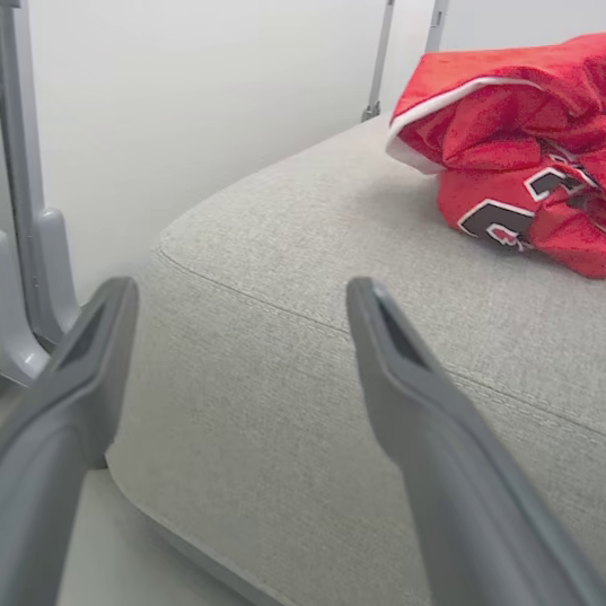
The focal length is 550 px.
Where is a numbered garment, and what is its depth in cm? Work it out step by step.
Pixel: (571, 157)
Endpoints: (534, 247), (581, 36)
Size in the image = sqrt((581 - 534)**2 + (247 - 36)**2) = 216 px
Real size ~ 13.2 cm
Depth = focal length * real size / size in the image = 550 * 13.2 / 216 = 33.6 cm
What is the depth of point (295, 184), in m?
0.476
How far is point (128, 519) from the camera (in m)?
0.577
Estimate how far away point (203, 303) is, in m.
0.369
